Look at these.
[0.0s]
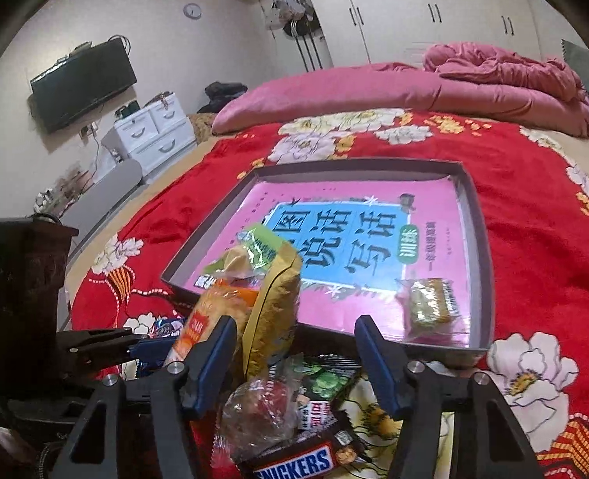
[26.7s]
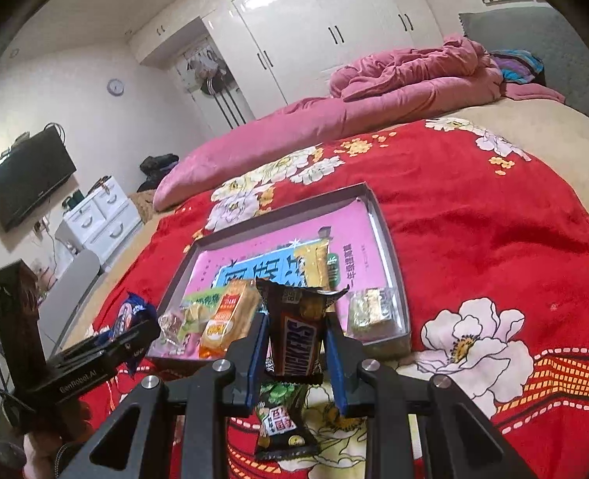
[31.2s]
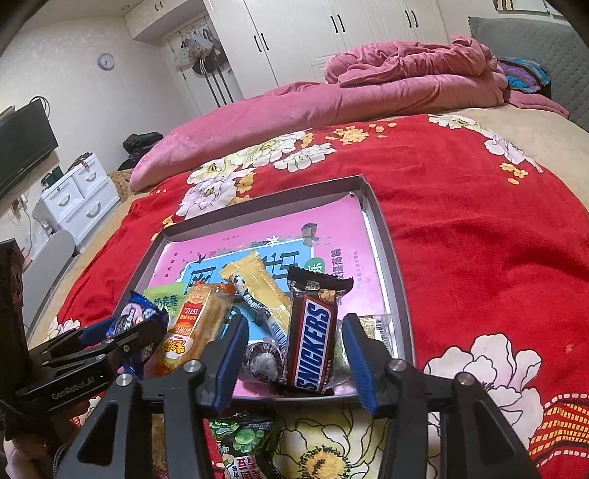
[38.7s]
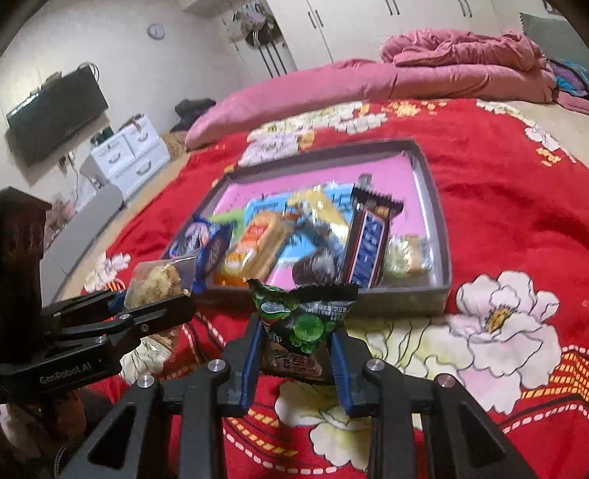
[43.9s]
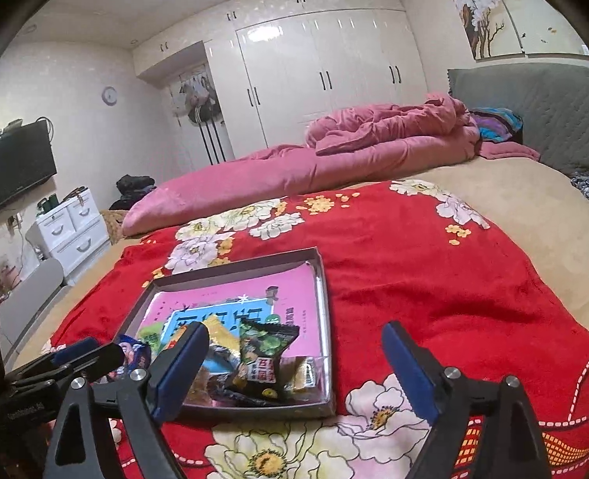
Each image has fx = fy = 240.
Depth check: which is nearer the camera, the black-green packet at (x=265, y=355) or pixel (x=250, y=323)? The black-green packet at (x=265, y=355).
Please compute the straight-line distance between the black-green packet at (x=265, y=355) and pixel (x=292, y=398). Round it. 5 cm.
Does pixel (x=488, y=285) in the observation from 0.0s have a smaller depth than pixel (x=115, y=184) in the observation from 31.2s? Yes.
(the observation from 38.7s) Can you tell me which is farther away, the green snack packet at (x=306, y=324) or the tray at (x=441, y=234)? The tray.
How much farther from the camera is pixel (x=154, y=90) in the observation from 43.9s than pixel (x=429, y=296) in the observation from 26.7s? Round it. 234 cm.
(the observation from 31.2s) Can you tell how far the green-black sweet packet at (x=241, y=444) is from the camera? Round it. 10 cm.
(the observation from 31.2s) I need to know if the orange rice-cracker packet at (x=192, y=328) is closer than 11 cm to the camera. No.
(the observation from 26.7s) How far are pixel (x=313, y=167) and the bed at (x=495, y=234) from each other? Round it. 37 cm.
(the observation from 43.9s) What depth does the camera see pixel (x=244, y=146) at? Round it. 259 cm.
